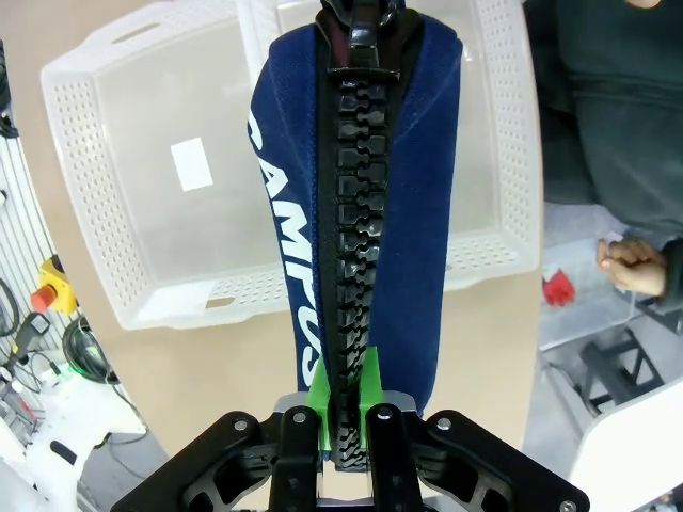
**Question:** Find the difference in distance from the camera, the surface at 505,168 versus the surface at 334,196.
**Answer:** That's about 25.0 cm.

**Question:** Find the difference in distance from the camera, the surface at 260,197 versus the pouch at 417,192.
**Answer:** That's about 26.0 cm.

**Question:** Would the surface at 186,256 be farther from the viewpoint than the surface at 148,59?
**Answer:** Yep

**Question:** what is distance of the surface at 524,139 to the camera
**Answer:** The camera is 29.4 cm from the surface at 524,139.

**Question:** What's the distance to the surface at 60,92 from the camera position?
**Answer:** Its depth is about 27.9 cm.

